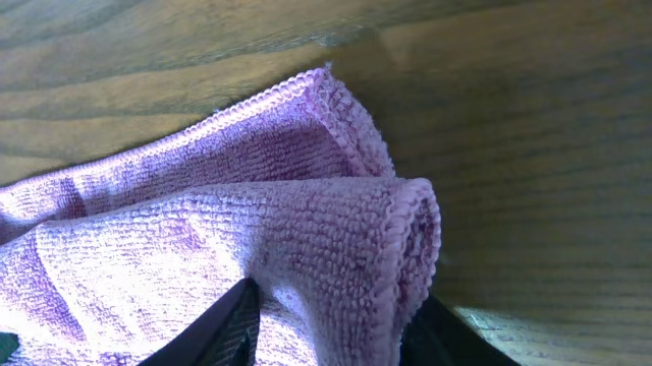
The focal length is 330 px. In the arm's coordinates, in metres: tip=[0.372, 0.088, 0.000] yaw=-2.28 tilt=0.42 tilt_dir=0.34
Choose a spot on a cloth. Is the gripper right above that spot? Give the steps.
Cloth: at (266, 197)
Going straight down, the gripper lands at: (322, 302)
Gap right in the picture: about -0.012 m
Gap up in the picture: about 0.032 m
Picture right, in the arm's axes = (cos(yaw), sin(yaw)) = (cos(-2.28), sin(-2.28)) = (-0.651, -0.759)
Picture up, in the arm's axes = (-sin(yaw), cos(yaw)) = (0.759, -0.651)
Move = gap right * picture right + gap up * picture up = -0.012 * (-0.651, -0.759) + 0.032 * (0.759, -0.651) = (0.032, -0.012) m
Target = tip + move = (0.372, 0.088) + (0.032, -0.012) = (0.404, 0.076) m
Distance to move = sqrt(0.032^2 + (-0.012)^2) = 0.034 m
Lined up (within 0.02 m)? 0.034 >= 0.02, so no
